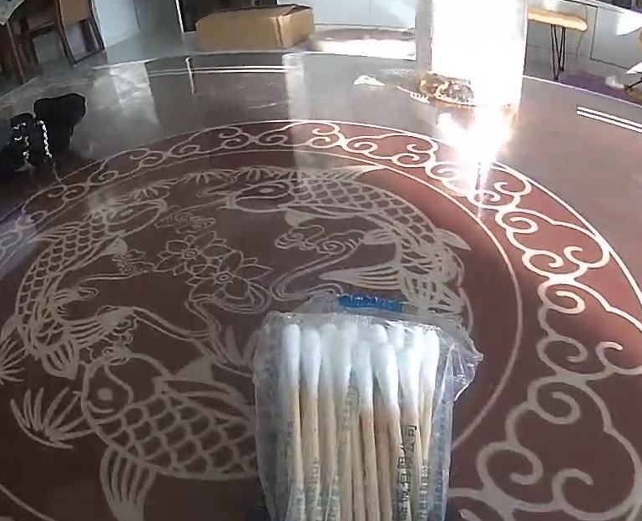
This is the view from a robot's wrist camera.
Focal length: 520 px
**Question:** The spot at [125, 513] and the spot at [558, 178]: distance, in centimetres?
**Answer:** About 26.2 centimetres.

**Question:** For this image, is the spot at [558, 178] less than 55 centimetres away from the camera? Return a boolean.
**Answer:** true

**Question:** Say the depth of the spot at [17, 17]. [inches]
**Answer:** Estimated at 134.3 inches.

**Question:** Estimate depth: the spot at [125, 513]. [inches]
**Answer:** The depth is 5.0 inches.

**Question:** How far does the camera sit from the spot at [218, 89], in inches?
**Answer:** The camera is 17.4 inches from the spot at [218, 89].

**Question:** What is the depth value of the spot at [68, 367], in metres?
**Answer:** About 0.177 metres from the camera.

